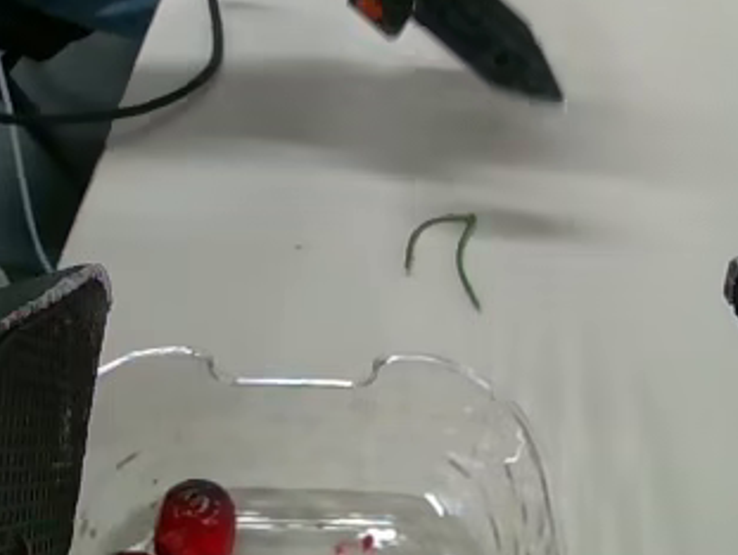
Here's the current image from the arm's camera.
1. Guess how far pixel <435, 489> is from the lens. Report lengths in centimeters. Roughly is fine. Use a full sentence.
Pixel <435, 489> lies at roughly 35 cm from the camera.
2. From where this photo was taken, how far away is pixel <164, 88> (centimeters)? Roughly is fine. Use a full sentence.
Seen from the camera, pixel <164, 88> lies at a depth of 47 cm.
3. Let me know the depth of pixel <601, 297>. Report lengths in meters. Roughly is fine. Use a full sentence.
Pixel <601, 297> has a depth from the camera of 0.40 m.
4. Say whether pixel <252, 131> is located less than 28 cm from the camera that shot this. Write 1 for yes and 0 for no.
0
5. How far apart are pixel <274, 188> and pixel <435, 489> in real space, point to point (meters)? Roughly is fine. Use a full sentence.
The estimated distance from pixel <435, 489> to pixel <274, 188> is 0.16 m.
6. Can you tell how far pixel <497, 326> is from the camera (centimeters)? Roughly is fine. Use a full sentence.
The camera is separated from pixel <497, 326> by 39 cm.
